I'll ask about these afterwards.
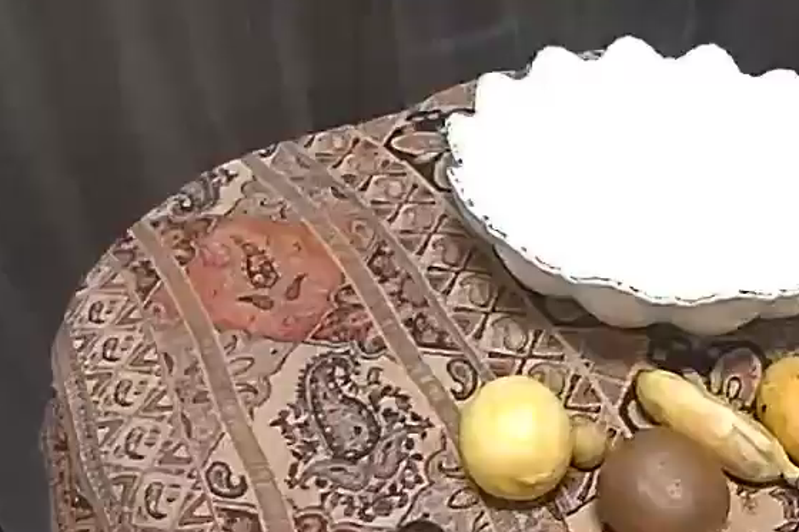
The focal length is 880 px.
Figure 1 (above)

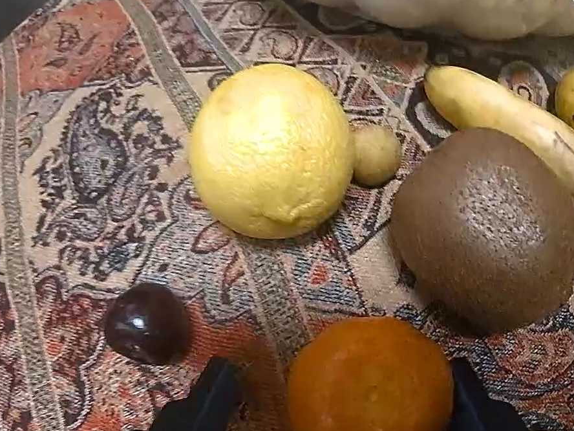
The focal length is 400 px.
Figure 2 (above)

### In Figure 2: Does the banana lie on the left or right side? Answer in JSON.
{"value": "right"}

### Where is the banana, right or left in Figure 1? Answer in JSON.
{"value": "right"}

